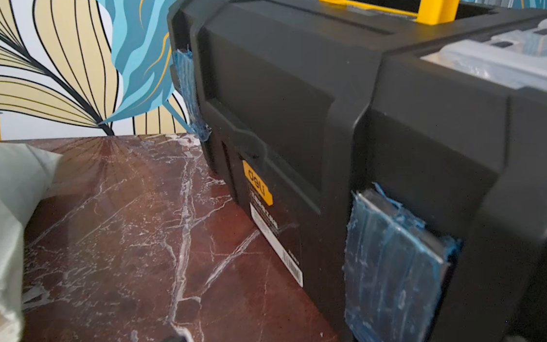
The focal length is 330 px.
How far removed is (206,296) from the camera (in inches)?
10.85

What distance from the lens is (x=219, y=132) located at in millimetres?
292

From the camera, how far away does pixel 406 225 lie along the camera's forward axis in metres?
0.114

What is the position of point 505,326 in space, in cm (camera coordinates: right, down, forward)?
(6.5, 4.1, 8.0)

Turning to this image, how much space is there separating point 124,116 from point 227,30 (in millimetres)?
332

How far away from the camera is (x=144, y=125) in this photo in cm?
52.8

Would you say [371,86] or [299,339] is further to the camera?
[299,339]

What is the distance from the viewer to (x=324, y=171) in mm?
153

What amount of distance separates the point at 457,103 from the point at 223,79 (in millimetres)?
200

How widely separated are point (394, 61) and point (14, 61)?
533 mm

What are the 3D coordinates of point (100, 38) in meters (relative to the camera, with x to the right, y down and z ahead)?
(-0.213, -0.159, 0.474)

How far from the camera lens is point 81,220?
37.4cm

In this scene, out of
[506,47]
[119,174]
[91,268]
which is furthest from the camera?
[119,174]

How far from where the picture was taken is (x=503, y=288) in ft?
0.256

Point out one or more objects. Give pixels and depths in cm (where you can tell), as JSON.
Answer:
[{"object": "black toolbox", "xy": [439, 131], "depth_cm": 9.9}, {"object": "white label", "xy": [273, 239]}, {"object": "small orange-yellow badge", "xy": [257, 187]}]

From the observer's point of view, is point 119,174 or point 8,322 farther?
point 119,174

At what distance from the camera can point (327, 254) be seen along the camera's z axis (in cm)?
18.1

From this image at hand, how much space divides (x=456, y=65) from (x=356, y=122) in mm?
45
